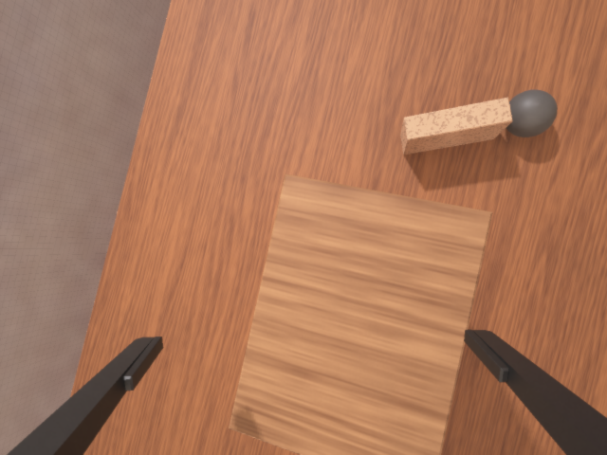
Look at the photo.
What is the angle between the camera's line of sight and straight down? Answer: 13°
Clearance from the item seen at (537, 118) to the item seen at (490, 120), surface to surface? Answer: 0.5 centimetres
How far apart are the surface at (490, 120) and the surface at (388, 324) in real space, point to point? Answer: 23.0 centimetres
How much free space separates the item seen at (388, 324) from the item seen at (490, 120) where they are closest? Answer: 7.4 centimetres
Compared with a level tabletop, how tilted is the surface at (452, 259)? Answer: 0°
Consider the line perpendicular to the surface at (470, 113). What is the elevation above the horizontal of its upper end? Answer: 90°
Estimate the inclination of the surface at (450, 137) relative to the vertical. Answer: 0°
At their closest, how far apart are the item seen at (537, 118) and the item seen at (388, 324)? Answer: 11.8 centimetres
